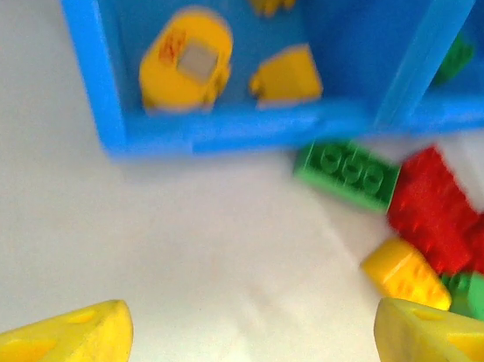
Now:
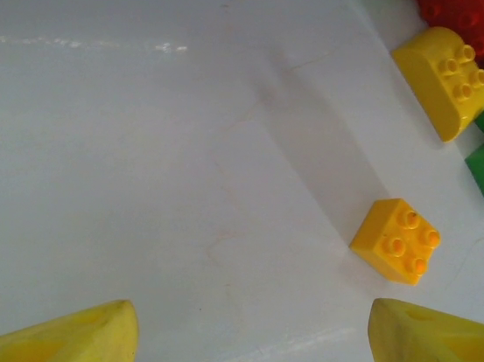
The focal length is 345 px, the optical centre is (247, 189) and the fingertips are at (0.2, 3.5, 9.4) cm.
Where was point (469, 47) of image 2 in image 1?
[428, 265]
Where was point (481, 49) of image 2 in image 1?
[438, 266]
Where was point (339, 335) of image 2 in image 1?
out of view
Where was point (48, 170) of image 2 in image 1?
out of view
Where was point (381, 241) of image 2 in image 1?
out of view
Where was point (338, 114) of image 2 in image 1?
[311, 333]
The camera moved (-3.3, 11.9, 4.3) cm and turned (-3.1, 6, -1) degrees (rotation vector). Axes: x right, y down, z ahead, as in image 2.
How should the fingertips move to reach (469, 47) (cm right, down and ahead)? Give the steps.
Match in image 1: (428, 265)
Lens distortion: small
Without the rotation = (428, 265) rotated by (3.1, -6, 1) degrees = (382, 245)
Parallax in y = 245 - 47 = 198 px
Pixels from centre = 245 - 189 = 56 px
Depth = (focal length · move down - pixels from centre · move ahead) / parallax = (345 · 11.9 - 56 · 4.3) / 198 = (4105.5 - 240.8) / 198 = 3864.7 / 198 = 19.5 cm
Right of the camera ≈ 12.7 cm
Down from the camera ≈ -8.1 cm
Offset = (right, down, depth) - fingertips = (12.7, -8.1, 19.5) - (0.2, 3.5, 9.4) = (12.5, -11.6, 10.1) cm
Would the fingertips close on that exact spot? no
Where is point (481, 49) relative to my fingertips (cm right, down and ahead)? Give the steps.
Match in image 1: (438, 266)
Lens distortion: small
Without the rotation = (438, 266) rotated by (3.1, -6, 1) degrees = (390, 246)
Parallax in y = 246 - 49 = 197 px
Pixels from centre = 246 - 189 = 57 px
Depth = (focal length · move down - pixels from centre · move ahead) / parallax = (345 · 11.9 - 57 · 4.3) / 197 = (4105.5 - 245.1) / 197 = 3860.4 / 197 = 19.6 cm
Right of the camera ≈ 13.5 cm
Down from the camera ≈ -8.1 cm
Offset = (right, down, depth) - fingertips = (13.5, -8.1, 19.6) - (0.2, 3.5, 9.4) = (13.3, -11.6, 10.2) cm
Would the fingertips close on that exact spot? no
